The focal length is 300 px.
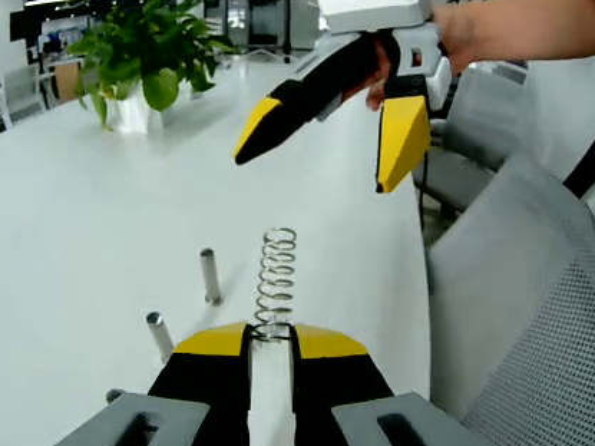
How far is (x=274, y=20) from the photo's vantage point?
14.958 feet

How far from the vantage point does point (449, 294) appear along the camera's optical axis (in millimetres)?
280

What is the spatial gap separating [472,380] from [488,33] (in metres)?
0.293

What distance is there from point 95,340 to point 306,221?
0.895 ft

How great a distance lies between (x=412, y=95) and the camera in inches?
5.57

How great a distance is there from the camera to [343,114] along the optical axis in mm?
786

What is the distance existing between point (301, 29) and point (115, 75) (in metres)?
5.755

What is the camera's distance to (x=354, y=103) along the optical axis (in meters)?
0.891

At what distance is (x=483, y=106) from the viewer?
4.322 ft

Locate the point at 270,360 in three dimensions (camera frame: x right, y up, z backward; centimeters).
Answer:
(-1.9, -11.0, -22.4)

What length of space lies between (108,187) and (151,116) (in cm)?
24.8

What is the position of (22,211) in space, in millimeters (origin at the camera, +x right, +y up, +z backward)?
(-418, 6, -323)

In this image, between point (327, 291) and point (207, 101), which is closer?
point (327, 291)

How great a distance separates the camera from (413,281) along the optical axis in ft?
1.008

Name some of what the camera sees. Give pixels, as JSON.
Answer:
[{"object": "grey mesh chair", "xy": [552, 334]}, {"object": "held spring", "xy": [278, 273]}]

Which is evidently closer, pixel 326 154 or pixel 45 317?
pixel 45 317

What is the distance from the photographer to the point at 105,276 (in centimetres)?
26.6

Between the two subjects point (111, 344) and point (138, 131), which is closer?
point (111, 344)
